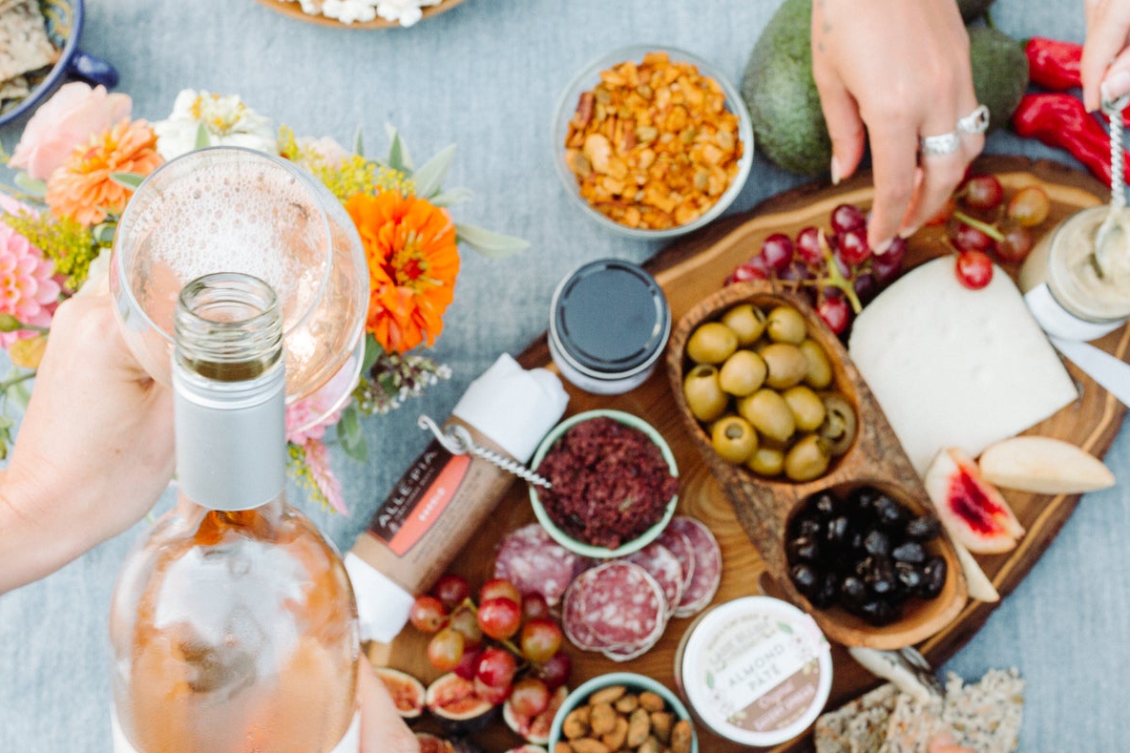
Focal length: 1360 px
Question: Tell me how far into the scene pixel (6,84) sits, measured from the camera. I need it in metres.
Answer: 0.707 metres

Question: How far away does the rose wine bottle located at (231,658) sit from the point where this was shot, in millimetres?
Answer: 449 millimetres

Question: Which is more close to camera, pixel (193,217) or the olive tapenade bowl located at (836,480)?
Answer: Pixel (193,217)

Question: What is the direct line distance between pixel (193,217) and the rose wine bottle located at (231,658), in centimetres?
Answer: 14.4 centimetres

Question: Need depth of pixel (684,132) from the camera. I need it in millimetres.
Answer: 707 millimetres

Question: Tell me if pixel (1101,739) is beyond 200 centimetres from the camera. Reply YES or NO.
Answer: NO

